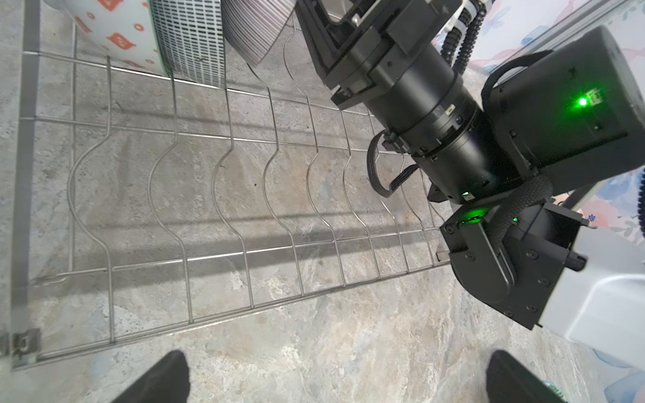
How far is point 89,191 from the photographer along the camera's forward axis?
0.730 feet

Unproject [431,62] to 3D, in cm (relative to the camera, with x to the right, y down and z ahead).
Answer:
(6.8, -8.1, 18.5)

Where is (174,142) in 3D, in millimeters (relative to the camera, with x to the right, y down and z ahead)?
(-118, -45, 257)

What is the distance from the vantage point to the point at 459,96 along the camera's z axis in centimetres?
19.2

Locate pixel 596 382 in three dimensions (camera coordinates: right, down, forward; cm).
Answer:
(45.6, 28.1, 49.8)

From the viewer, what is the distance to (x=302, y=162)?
12.59 inches

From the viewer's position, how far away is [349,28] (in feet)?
0.588

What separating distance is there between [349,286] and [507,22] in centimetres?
56.8

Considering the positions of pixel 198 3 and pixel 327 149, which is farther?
pixel 327 149

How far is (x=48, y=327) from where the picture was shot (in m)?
0.194

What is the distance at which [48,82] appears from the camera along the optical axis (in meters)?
0.228

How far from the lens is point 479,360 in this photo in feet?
1.216

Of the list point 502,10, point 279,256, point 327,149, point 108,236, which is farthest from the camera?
point 502,10

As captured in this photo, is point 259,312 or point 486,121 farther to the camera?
point 259,312

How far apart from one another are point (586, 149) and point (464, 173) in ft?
0.221

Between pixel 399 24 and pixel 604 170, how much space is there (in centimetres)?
12.8

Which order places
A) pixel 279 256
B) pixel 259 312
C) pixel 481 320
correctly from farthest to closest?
pixel 481 320, pixel 279 256, pixel 259 312

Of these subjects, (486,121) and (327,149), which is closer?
(486,121)

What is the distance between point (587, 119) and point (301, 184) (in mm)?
227

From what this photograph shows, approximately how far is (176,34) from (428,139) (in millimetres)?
165

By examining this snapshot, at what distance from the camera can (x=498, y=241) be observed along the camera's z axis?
0.190m

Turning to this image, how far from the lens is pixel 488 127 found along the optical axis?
19.6cm

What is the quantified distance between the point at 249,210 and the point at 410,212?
20.4cm
